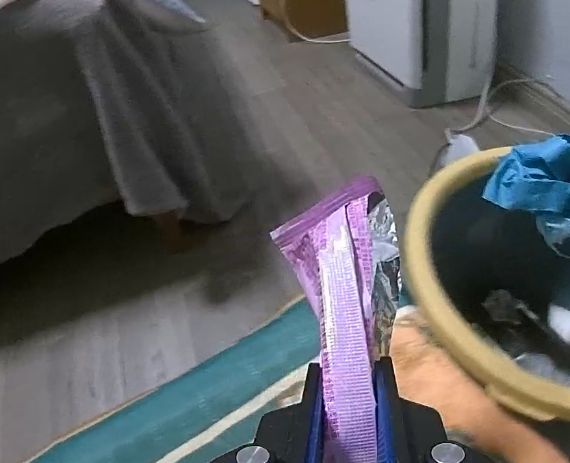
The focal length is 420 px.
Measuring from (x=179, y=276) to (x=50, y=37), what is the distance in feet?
1.374

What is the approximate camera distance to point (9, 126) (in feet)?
1.591

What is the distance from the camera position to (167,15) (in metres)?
0.545

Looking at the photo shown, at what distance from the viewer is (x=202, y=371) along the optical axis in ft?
0.870

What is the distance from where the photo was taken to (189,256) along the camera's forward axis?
705 mm

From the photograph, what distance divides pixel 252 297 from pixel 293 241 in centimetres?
48.4

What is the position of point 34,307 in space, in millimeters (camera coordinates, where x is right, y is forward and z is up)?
(-482, 691, -128)

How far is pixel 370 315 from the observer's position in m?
0.112

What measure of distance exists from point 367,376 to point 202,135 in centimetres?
62.9

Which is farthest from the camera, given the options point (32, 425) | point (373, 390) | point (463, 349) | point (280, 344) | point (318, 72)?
point (318, 72)

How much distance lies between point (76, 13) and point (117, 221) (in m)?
0.460

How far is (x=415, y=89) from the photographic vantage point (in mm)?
899

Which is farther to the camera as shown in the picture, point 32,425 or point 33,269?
point 33,269

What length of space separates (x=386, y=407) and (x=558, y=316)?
16.71 inches

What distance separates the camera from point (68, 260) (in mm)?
763

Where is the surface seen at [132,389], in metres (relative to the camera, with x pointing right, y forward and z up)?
(-0.222, 0.539, -0.214)

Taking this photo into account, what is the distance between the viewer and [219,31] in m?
1.697

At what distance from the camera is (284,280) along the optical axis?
63.0 centimetres

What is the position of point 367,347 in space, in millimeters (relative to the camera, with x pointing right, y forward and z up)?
(22, 107, -31)

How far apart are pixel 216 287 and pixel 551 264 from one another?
0.470 m

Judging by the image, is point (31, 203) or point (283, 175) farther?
point (283, 175)

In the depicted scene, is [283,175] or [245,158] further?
[245,158]

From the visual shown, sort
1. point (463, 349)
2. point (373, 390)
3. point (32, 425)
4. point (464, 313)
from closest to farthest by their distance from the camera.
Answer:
point (373, 390) → point (463, 349) → point (464, 313) → point (32, 425)
